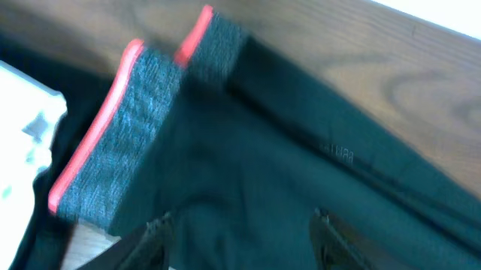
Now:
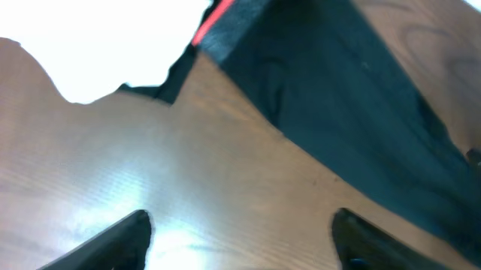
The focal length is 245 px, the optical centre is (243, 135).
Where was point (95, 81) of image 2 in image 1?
out of view
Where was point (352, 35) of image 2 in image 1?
[317, 115]
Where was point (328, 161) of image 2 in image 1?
out of view
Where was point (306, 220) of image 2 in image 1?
out of view
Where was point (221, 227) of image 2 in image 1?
out of view
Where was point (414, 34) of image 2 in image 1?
[403, 89]
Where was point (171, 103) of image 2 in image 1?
out of view
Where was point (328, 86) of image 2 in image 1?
[301, 199]
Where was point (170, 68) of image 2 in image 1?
out of view
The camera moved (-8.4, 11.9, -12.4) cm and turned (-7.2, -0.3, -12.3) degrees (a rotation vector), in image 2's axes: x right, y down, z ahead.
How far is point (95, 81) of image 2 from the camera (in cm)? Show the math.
In image 1: out of view, so can't triangulate
Depth ≈ 26.7 cm
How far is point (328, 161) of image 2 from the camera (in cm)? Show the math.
In image 1: out of view, so can't triangulate
Depth ≈ 38.3 cm
